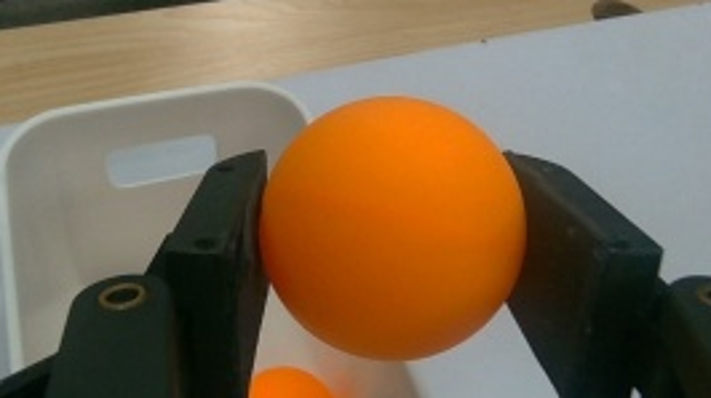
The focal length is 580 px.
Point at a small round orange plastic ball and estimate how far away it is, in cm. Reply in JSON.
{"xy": [391, 207], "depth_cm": 8.2}
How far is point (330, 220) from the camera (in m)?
0.084
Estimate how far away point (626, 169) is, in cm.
33.6
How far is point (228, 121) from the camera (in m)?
0.213
